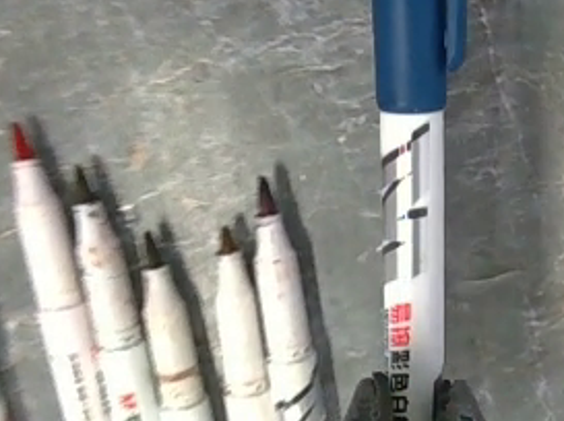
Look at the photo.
From the camera, how far is the spot at column 284, row 1? Use centimeters. No need to be exact. Answer in a sentence. Answer: The spot at column 284, row 1 lies at roughly 15cm from the camera.
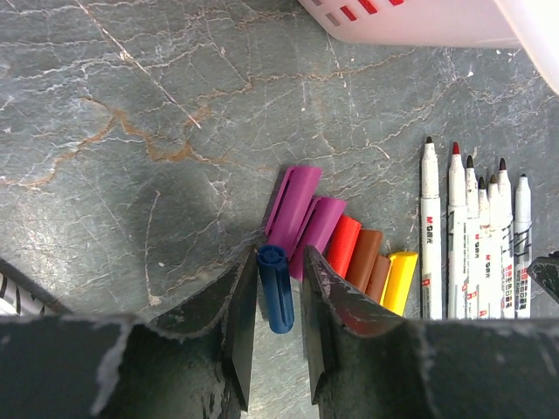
From the camera, how far is the spot at column 210, row 113? Use centimeters. No need to be exact. Answer in a sentence. Answer: The spot at column 210, row 113 lies at roughly 14cm from the camera.
